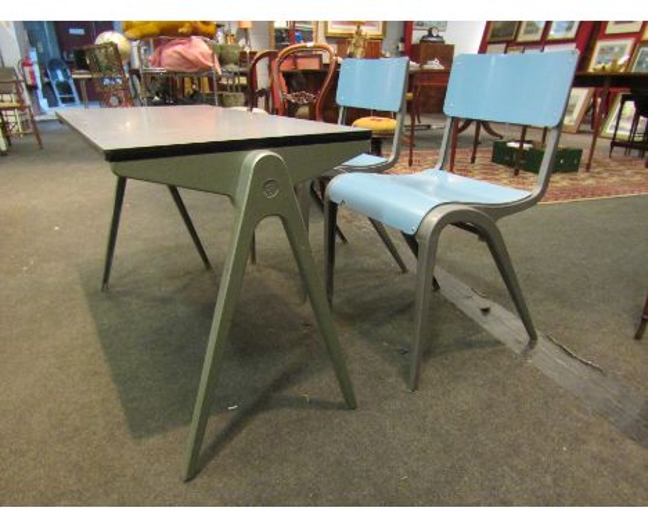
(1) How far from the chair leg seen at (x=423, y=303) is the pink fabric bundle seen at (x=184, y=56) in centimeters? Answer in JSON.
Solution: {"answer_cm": 288}
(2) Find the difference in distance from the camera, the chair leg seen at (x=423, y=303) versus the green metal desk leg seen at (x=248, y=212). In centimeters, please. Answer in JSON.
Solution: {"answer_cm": 24}
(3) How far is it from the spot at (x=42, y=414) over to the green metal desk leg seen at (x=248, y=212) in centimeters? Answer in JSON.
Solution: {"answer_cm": 71}
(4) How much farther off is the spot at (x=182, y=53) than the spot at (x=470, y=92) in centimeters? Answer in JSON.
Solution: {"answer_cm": 190}
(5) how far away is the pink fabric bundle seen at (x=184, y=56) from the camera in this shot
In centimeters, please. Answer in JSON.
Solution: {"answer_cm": 352}
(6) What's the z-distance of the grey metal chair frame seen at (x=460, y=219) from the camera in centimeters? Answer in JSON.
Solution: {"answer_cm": 126}
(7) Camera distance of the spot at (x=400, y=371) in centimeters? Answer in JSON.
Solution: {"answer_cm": 142}
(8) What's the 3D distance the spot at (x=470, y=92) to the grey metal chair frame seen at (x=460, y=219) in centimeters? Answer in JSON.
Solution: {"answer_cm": 56}
